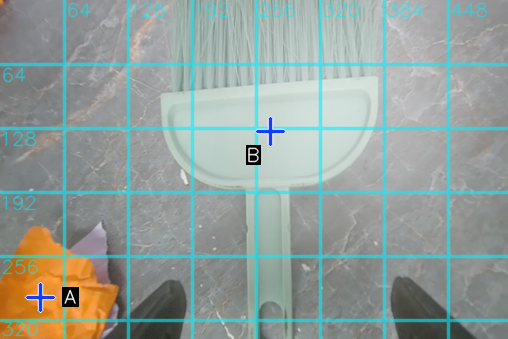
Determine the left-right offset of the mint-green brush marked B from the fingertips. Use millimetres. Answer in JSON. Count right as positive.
{"right_mm": -8}
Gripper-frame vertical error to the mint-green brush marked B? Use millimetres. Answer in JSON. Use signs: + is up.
{"up_mm": 36}
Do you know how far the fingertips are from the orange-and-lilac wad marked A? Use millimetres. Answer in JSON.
{"value_mm": 126}
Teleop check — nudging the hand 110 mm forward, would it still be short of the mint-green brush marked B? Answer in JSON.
{"value": false}
